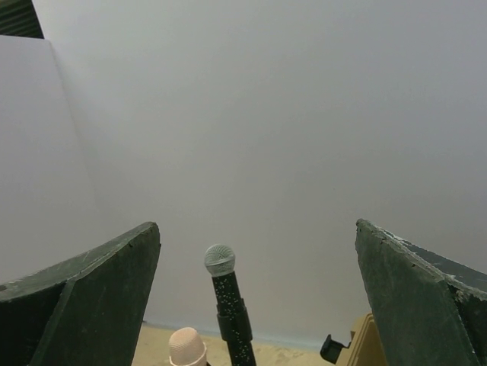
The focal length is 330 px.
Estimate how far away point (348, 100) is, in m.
0.673
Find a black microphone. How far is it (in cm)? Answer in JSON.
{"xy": [234, 325], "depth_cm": 50.7}
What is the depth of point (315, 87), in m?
0.690
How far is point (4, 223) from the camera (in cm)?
80.8
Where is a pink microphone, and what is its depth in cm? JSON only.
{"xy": [188, 348], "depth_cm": 42.5}
